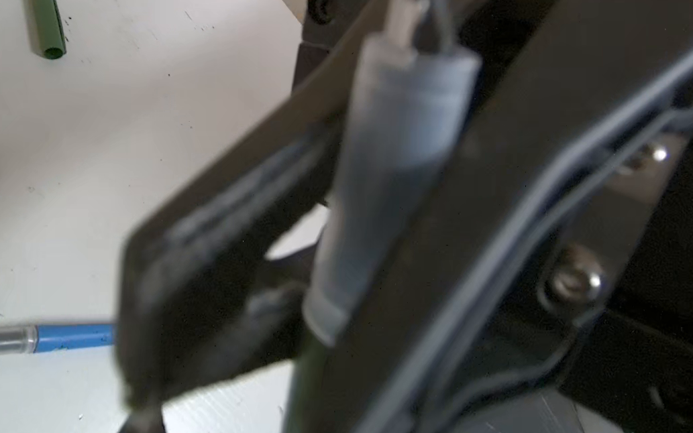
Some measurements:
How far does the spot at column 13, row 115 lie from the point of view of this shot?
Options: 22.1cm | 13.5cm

22.1cm

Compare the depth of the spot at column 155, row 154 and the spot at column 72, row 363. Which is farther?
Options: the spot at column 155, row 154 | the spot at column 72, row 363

the spot at column 155, row 154

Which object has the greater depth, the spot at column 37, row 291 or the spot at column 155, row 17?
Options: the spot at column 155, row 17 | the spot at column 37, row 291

the spot at column 155, row 17

